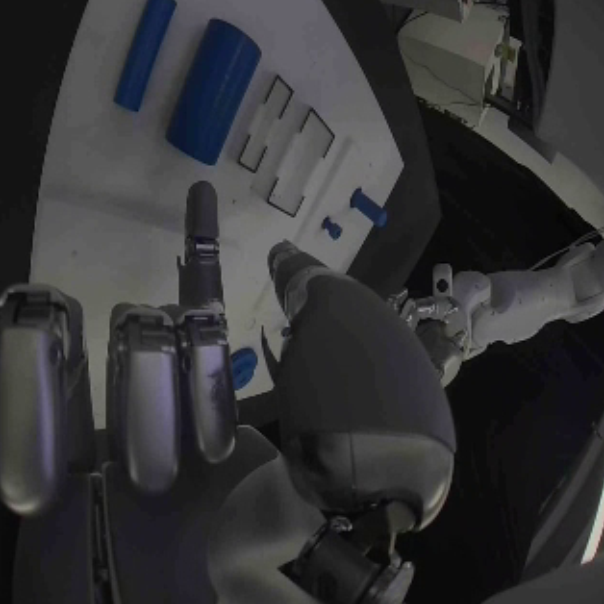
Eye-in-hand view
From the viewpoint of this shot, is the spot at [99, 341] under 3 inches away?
no
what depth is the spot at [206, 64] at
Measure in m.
0.100 metres, roughly.
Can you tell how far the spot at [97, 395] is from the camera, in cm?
17.9 centimetres from the camera.
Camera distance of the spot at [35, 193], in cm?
That's 8.3 centimetres.
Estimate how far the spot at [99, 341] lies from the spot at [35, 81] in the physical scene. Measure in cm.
It comes to 14.8 centimetres.
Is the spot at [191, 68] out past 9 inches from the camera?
no
